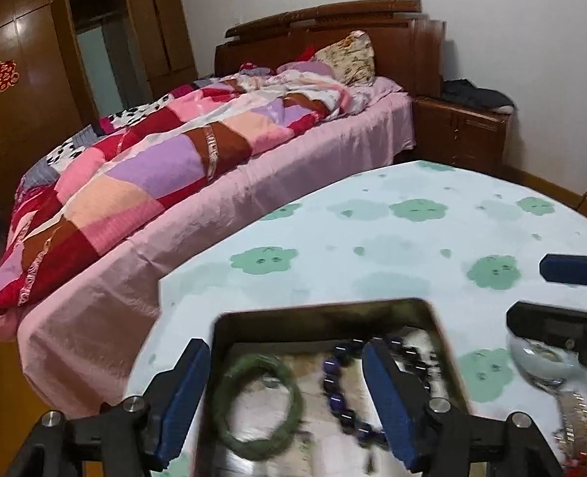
Given point x=343, y=134 and point x=279, y=325, return the one closer to the camera. Of point x=343, y=134 and point x=279, y=325, the shallower in depth is point x=279, y=325.
From where the camera is, is point x=293, y=213 the more distant one compared to point x=190, y=102? No.
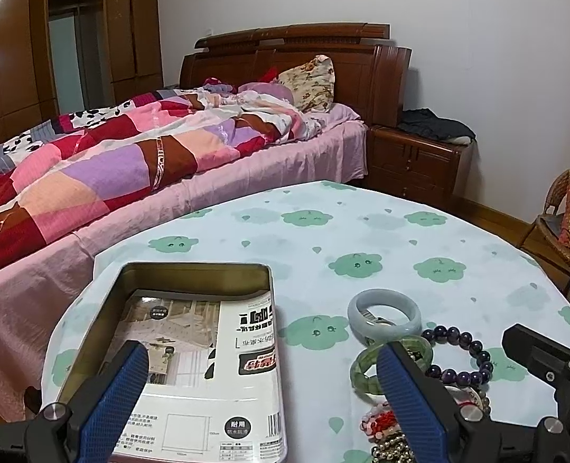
Given point x=481, y=89 and point x=64, y=250, return the one closer to the camera. Of point x=481, y=89 and point x=64, y=250, the shallower in depth is point x=64, y=250.
From where the camera is, is point x=98, y=294 the more distant one compared to point x=296, y=94? No.
